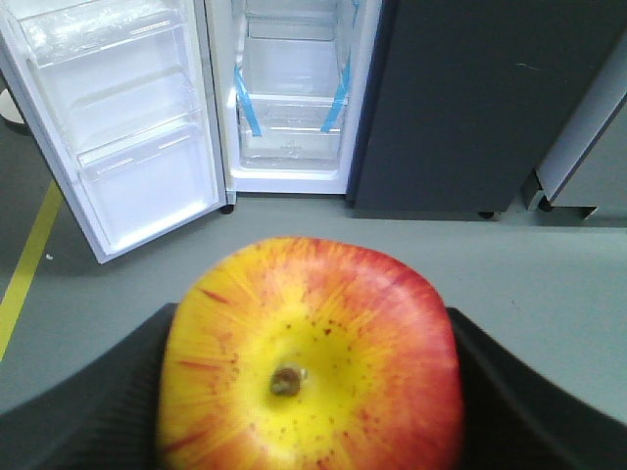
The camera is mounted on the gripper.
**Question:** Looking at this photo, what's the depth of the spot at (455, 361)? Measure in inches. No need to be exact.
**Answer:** Approximately 4 inches

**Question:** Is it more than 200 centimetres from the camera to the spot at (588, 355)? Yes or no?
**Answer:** No

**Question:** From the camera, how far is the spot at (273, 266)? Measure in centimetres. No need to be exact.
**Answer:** Approximately 10 centimetres

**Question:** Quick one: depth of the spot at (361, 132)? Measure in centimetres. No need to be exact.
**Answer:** Approximately 127 centimetres

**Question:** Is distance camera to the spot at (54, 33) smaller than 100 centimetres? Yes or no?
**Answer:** Yes

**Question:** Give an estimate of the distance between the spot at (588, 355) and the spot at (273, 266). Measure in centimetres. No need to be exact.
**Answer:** Approximately 139 centimetres

